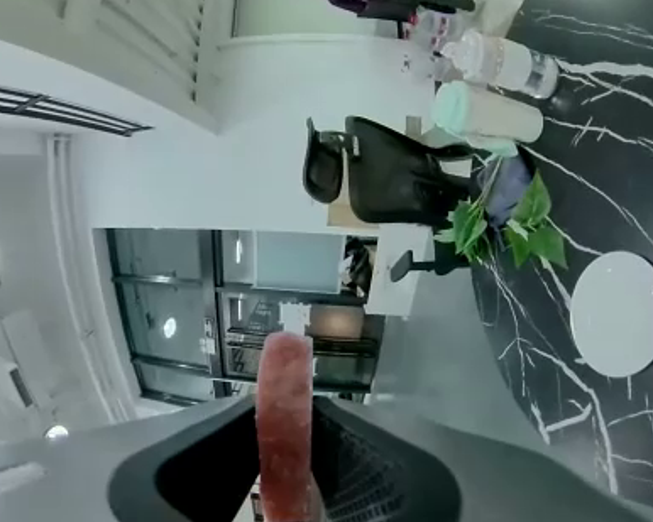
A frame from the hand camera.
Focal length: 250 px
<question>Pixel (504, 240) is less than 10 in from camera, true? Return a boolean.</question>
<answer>False</answer>
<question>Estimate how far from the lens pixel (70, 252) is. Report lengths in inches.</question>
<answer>110.0 in</answer>
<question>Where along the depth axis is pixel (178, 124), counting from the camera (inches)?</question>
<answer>86.3 in</answer>
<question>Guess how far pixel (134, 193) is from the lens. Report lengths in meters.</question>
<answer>2.934 m</answer>
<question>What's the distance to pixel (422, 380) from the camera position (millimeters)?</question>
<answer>2390 mm</answer>
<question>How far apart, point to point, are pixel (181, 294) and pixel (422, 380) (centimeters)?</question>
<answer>366.6 cm</answer>
